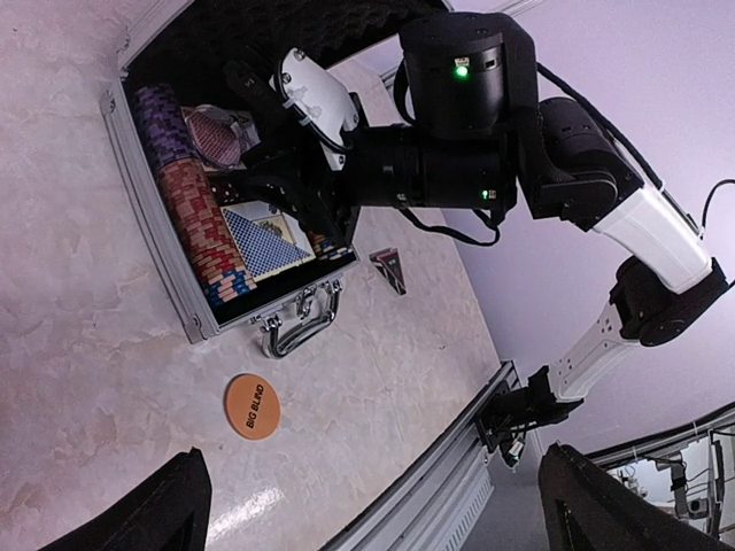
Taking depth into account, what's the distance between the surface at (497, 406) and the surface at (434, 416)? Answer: about 19.3 centimetres
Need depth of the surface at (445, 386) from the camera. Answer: about 53.7 centimetres
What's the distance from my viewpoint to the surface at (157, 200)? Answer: about 23.6 centimetres
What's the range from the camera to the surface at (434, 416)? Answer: about 48.6 centimetres
